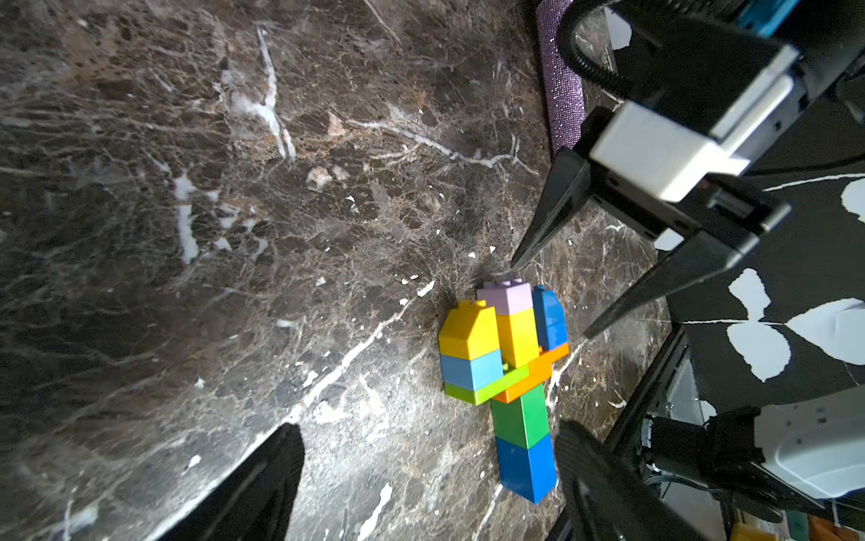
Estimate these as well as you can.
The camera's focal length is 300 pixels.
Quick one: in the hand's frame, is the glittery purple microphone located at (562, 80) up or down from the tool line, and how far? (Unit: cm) Shift 10.6 cm up.
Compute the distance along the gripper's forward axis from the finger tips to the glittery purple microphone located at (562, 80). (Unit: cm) 33.4 cm.
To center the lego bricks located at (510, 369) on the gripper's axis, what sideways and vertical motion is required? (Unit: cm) Shift 6.5 cm right and 8.5 cm down.
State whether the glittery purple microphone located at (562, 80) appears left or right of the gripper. Right, judging by the image.
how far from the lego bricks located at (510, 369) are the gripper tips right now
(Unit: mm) I estimate 153 mm.
